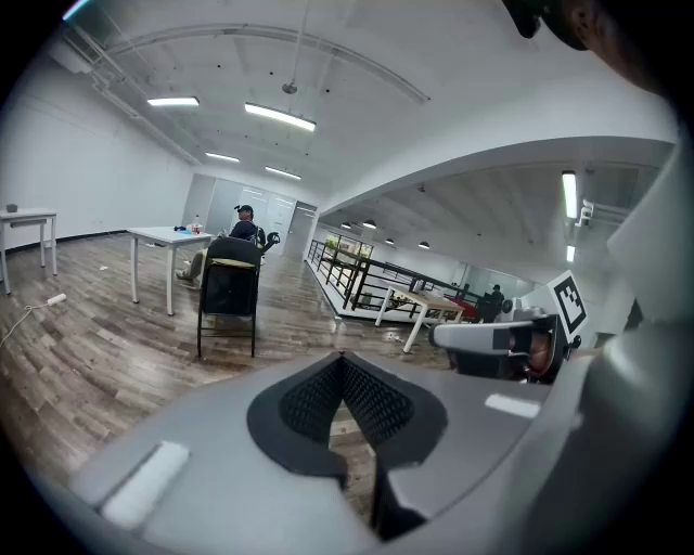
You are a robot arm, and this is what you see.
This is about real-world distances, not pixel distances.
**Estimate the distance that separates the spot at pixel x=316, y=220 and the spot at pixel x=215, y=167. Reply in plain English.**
roughly 14.5 ft

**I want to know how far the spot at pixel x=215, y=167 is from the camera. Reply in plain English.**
That's 14.8 ft.

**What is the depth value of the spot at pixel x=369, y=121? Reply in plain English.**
It's roughly 8.1 ft from the lens.

